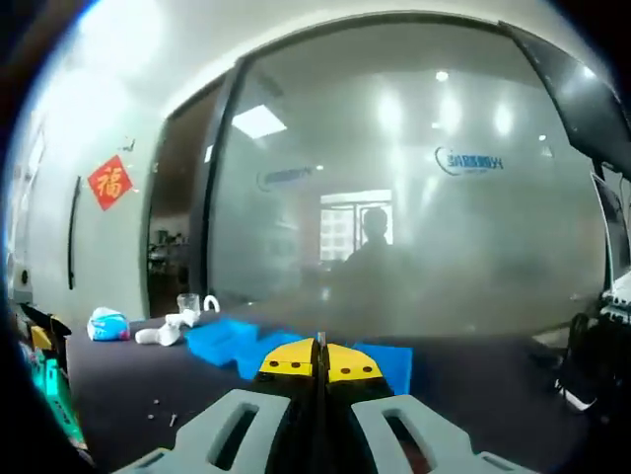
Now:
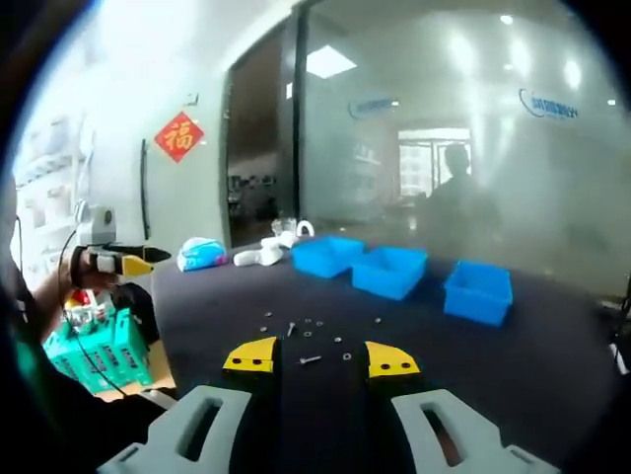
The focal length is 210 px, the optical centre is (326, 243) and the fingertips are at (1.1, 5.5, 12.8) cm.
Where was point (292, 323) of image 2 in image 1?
[175, 414]
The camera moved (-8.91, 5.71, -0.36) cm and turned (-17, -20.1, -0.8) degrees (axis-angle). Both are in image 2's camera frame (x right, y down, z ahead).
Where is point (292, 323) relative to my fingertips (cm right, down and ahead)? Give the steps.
In image 1: (175, 414)
Lens distortion: too large to triangulate
Depth: about 29.4 cm
Right of the camera: about -5.0 cm
Down from the camera: about 11.8 cm
From the fingertips = (right, down, depth) - fingertips = (-5.0, 11.8, 29.4) - (1.1, 5.5, 12.8) = (-6.1, 6.3, 16.6) cm
Is that point where the fingertips would close? no
